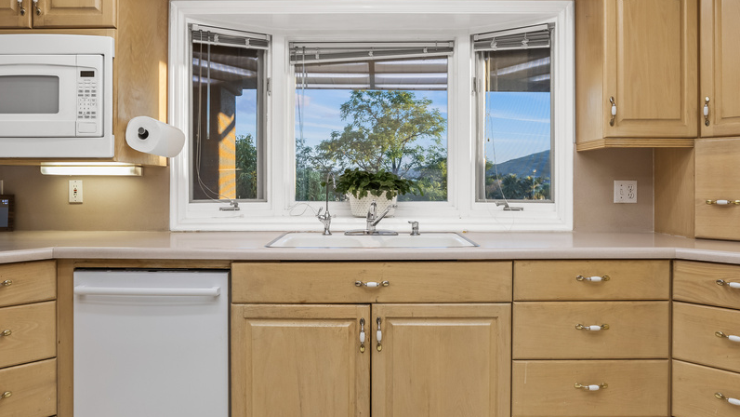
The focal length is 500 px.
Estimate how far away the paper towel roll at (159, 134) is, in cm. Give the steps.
Edge pixels: (126, 127), (183, 146)
Actual size ≈ 24.2 cm
Size in pixels = √((183 - 126)² + (146 - 127)²) = 60 px
Distance = focal length × actual size / size in pixels = 500 × 24.2 / 60 = 201.7 cm
